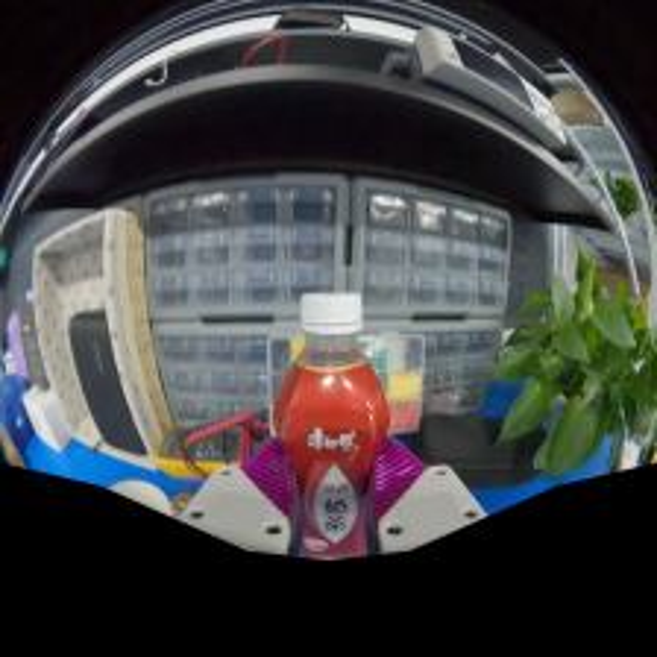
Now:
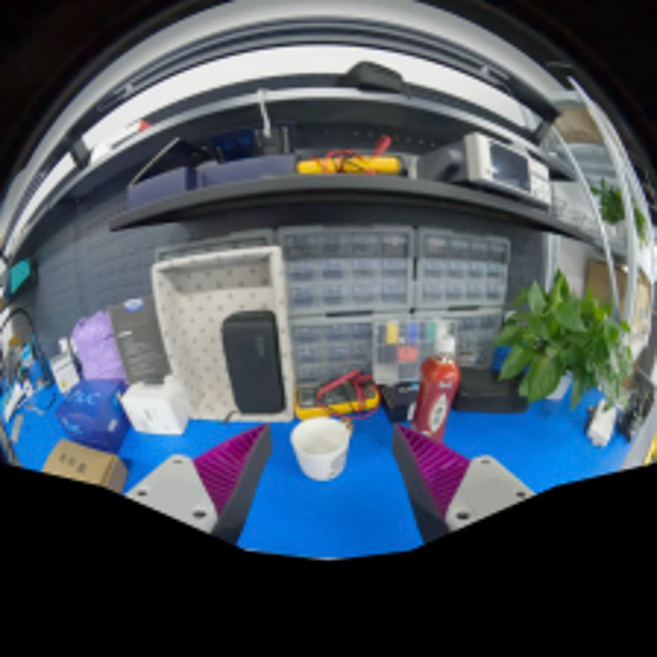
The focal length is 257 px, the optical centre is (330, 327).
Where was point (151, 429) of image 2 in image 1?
[43, 438]
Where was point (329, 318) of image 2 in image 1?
[207, 325]
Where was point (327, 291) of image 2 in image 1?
[201, 282]
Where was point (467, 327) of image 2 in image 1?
[446, 347]
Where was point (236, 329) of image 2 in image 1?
[78, 331]
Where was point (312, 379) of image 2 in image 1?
[196, 417]
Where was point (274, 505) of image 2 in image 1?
out of view
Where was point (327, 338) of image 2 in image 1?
[206, 357]
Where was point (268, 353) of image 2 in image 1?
[106, 369]
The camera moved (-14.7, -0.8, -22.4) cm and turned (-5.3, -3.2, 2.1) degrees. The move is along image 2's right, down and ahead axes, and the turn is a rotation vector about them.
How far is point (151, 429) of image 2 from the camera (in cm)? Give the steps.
Match in image 1: (43, 438)
Lens distortion: too large to triangulate
Depth ~ 44.2 cm
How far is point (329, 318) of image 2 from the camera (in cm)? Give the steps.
Match in image 1: (207, 325)
Lens distortion: too large to triangulate
Depth ~ 54.5 cm
